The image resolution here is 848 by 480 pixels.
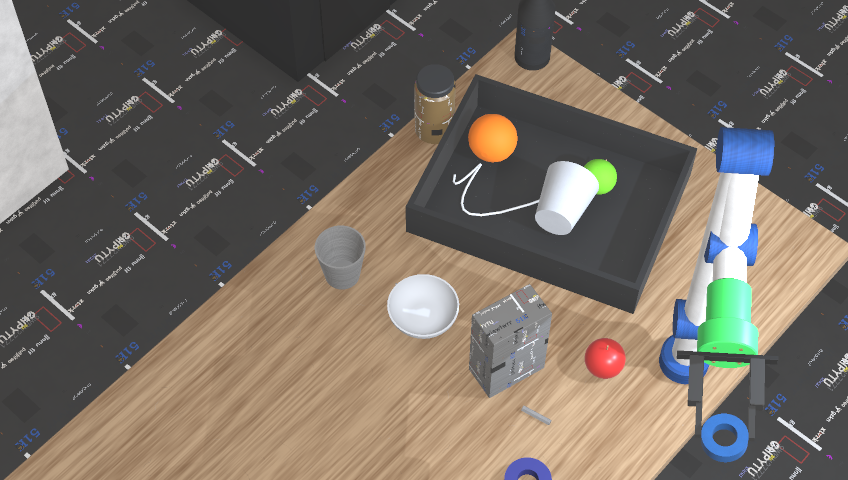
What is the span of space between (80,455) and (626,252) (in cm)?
93.1

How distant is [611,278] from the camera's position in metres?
2.383

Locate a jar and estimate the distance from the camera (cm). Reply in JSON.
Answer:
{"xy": [434, 102], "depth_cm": 251.2}

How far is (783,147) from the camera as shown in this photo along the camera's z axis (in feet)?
12.286

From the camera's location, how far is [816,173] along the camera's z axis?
12.147 ft

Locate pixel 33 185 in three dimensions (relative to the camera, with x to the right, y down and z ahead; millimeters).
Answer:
(-937, -131, 3627)

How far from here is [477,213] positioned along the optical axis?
2531 millimetres

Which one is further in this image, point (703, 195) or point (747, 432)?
point (703, 195)

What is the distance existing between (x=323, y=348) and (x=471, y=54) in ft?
5.456

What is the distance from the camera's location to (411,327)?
7.926 ft

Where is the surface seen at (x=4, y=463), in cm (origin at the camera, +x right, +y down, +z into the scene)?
(-91.1, 48.5, 328.2)

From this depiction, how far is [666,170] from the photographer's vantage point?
258.4 centimetres

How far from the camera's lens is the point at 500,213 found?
2.534 metres

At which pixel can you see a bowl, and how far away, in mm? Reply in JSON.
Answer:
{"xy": [423, 306], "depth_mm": 2437}

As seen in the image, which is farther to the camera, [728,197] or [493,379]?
[493,379]

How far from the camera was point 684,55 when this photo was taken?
3.903 meters

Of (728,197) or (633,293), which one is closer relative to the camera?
(728,197)

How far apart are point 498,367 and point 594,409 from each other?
17.9 cm

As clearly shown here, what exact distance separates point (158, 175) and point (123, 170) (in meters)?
0.088
